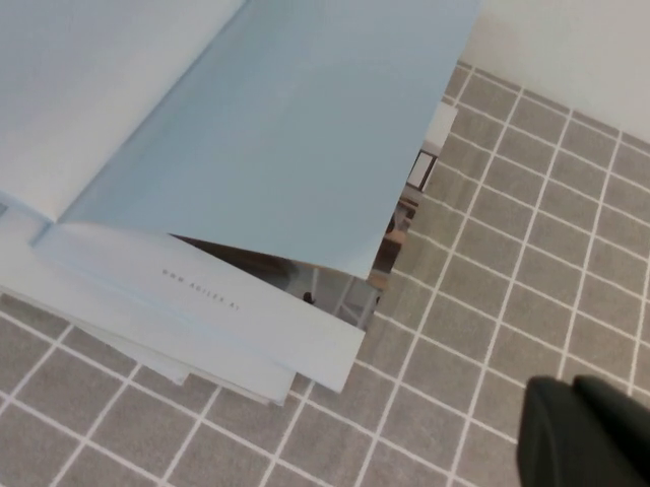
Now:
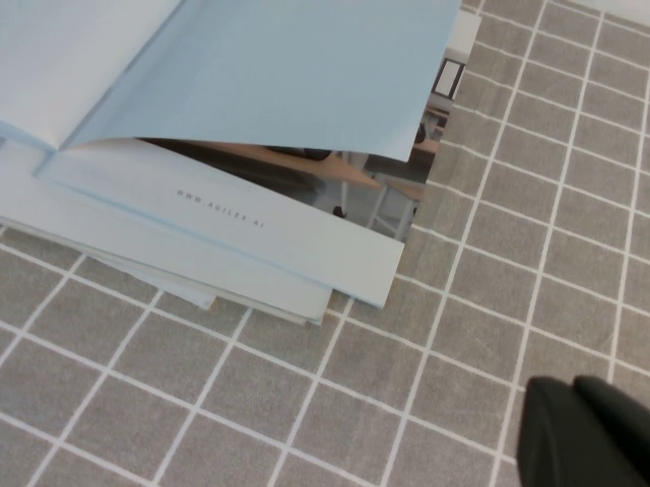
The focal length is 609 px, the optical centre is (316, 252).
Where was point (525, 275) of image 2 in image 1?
[471, 368]
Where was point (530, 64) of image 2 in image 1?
[497, 159]
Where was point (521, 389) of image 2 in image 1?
[457, 478]
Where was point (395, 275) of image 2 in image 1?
[354, 361]
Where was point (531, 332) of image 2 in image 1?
[472, 424]
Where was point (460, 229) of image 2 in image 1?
[417, 319]
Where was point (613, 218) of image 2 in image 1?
[557, 317]
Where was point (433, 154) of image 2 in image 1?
[399, 245]
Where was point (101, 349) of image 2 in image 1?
[80, 419]
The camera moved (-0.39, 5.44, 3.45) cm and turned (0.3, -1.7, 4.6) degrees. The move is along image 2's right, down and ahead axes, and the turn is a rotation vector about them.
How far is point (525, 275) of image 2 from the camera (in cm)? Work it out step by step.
In image 1: (471, 368)
Lens distortion: small
Corrected for the turn = (471, 368) rotated by (-0.3, 1.7, -4.6) degrees = (500, 359)
Shift in y = 359 - 275 = 84 px
Pixels from centre = 359 - 252 = 107 px
Depth = (focal length * move down - pixels from centre * move ahead) / shift = (609 * 5.44 - 107 * 3.45) / 84 = (3312.96 - 369.15) / 84 = 2943.81 / 84 = 35.0 cm
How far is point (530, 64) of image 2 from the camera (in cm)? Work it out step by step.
In image 1: (497, 159)
Lens distortion: small
Corrected for the turn = (497, 159) rotated by (-0.3, 1.7, -4.6) degrees = (509, 146)
Shift in y = 146 - 64 = 82 px
Pixels from centre = 146 - 252 = -106 px
Depth = (focal length * move down - pixels from centre * move ahead) / shift = (609 * 5.44 - (-106) * 3.45) / 82 = (3312.96 - (-365.7)) / 82 = 3678.66 / 82 = 44.9 cm
